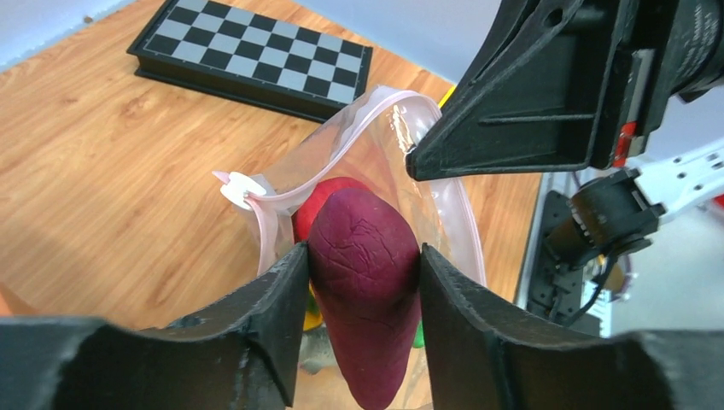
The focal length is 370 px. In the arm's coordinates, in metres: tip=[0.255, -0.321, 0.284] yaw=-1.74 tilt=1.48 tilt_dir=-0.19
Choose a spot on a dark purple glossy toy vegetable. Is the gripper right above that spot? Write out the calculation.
Dark purple glossy toy vegetable: at (365, 299)
Where the gripper would land: (365, 251)
Error right in the image ≈ 0.000 m
Error up in the image ≈ -0.021 m
Image right, in the arm's axes = (cos(yaw), sin(yaw)) = (cos(-1.74), sin(-1.74)) = (-0.168, -0.986)
Image up, in the arm's axes = (-sin(yaw), cos(yaw)) = (0.986, -0.168)
Move = error right × image right + error up × image up = 0.000 × (-0.168, -0.986) + (-0.021) × (0.986, -0.168) = (-0.021, 0.004) m
Target = tip + move = (0.255, -0.321) + (-0.021, 0.004) = (0.234, -0.317) m
Length of the move = √((-0.021)² + 0.004²) = 0.021 m
Lined up (within 0.02 m)? 0.021 ≥ 0.02, so no
